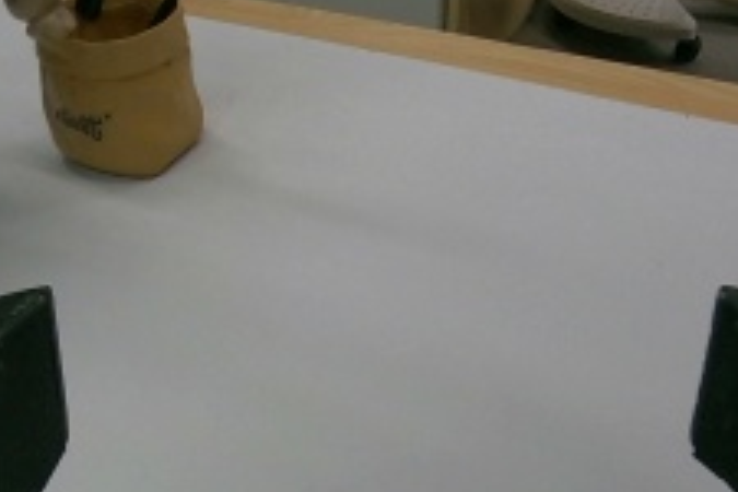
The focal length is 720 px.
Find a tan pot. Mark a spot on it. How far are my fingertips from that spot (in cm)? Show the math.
Where the fingertips would meet: at (370, 313), depth ~ 11.2 cm
Tan pot: at (123, 113), depth ~ 35.5 cm
Ahead = object depth - fingertip depth = 35.5 - 11.2 = 24.3 cm
Right of the fingertips ~ -10.4 cm
Down from the fingertips ~ -8.5 cm
Total distance = sqrt(ahead**2 + right**2 + down**2) = sqrt(24.3**2 + (-10.4)**2 + (-8.5)**2) = 27.8 cm
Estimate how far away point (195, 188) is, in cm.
37.3
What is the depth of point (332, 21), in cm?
58.4
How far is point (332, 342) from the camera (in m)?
0.284
